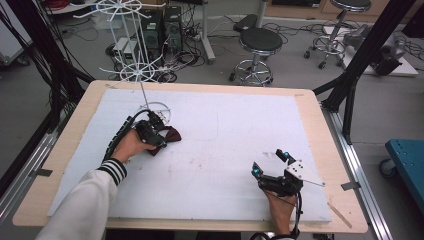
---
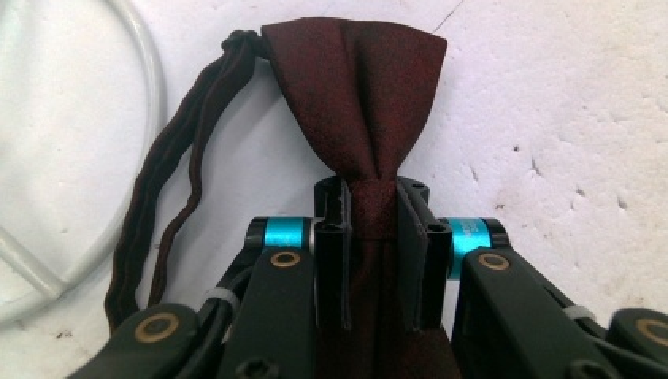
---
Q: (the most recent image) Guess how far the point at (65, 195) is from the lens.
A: 11.4 cm.
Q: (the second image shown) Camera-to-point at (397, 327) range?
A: 8.5 cm.
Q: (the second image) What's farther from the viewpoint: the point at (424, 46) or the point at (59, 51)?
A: The point at (59, 51).
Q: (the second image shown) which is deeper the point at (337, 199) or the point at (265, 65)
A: The point at (265, 65).
